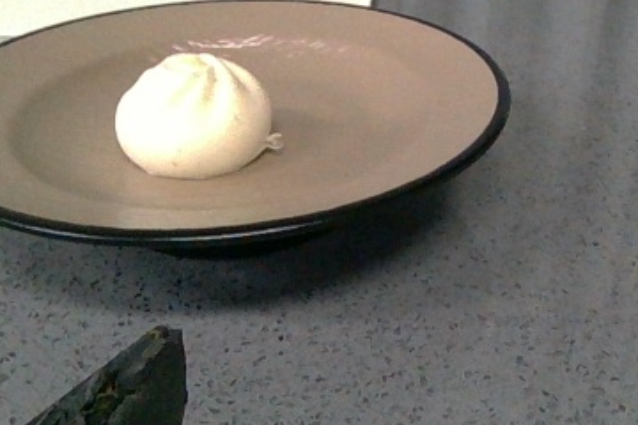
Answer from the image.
To get the cream-white bun closer to the gripper, should someone slide it left or right in the camera image? right
Hit the cream-white bun from its right side, as seen in the image: would it move toward the picture's middle? no
